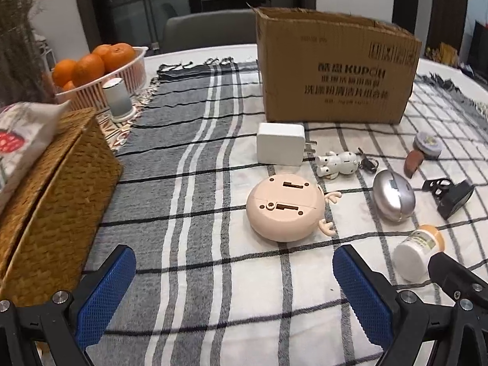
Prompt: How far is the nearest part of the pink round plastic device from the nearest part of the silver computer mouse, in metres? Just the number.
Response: 0.064

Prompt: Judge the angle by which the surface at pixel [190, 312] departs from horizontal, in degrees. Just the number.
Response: 0

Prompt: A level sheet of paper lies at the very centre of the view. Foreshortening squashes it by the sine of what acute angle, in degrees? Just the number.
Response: 48

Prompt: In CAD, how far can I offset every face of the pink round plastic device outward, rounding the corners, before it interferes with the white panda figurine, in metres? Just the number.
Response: 0.045

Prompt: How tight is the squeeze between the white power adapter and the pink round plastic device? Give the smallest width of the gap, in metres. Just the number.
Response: 0.048

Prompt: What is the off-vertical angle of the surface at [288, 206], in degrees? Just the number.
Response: 85

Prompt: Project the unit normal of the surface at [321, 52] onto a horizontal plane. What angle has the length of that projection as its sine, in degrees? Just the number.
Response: 88

